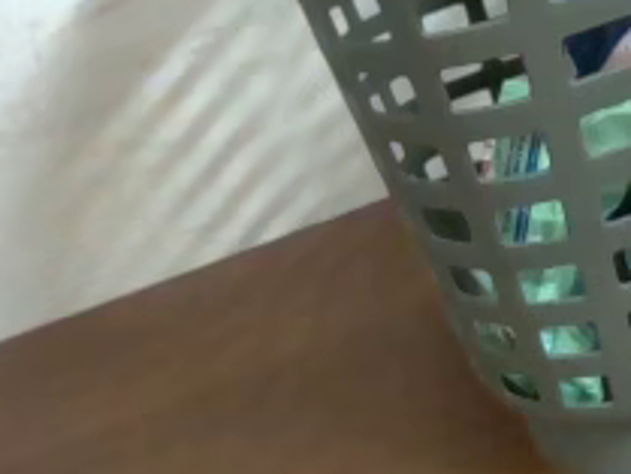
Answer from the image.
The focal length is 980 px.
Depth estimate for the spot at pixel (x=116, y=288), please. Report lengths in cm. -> 64.3 centimetres
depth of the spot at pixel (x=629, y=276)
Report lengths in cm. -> 29.2 centimetres
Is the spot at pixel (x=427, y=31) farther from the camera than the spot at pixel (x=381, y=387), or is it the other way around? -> The spot at pixel (x=381, y=387)
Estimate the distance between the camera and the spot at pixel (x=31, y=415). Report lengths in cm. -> 54.6 centimetres
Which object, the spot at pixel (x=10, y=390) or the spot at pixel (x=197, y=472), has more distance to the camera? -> The spot at pixel (x=10, y=390)
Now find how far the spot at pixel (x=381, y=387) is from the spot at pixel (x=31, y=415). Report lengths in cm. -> 20.8 centimetres
